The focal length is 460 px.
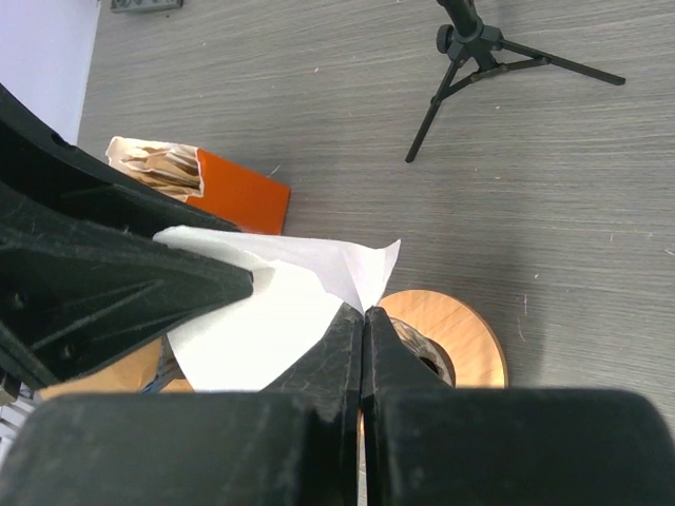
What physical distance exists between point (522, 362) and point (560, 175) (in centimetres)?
15.6

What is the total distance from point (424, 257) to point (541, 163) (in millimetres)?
129

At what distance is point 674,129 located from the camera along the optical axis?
0.319 meters

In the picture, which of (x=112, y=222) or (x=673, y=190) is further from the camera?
(x=673, y=190)

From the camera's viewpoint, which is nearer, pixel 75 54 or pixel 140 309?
pixel 140 309

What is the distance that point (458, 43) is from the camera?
348 millimetres

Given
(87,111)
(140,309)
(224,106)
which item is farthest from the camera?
(87,111)

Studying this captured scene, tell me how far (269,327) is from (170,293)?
1.62 inches

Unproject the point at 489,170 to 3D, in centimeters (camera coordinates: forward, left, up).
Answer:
(39.3, -13.5, 7.3)

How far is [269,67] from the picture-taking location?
0.553 m

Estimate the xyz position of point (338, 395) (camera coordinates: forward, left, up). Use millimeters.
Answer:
(75, 0, -23)

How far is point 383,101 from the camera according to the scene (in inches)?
18.15

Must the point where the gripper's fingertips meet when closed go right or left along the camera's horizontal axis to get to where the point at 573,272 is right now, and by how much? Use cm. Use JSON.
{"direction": "right", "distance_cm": 17.8}

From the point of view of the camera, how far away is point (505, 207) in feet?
1.253

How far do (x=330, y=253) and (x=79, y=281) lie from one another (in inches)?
3.49

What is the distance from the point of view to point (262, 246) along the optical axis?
185 mm

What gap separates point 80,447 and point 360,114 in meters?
0.471

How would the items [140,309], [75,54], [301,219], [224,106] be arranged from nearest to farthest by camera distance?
[140,309], [301,219], [224,106], [75,54]

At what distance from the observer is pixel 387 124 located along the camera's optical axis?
0.456m

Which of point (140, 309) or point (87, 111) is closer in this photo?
point (140, 309)

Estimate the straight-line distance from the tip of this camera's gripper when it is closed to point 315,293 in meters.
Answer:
0.036

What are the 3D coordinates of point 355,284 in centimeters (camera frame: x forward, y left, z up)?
(15.8, -0.7, -1.1)

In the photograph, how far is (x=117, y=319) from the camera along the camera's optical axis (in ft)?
0.596

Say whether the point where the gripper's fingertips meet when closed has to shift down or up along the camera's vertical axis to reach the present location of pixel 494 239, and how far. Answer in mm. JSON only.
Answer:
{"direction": "up", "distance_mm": 31}

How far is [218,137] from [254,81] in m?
0.083

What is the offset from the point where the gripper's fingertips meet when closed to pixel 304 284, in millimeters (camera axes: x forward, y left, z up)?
(34, 22, 8)

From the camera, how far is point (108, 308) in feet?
0.570
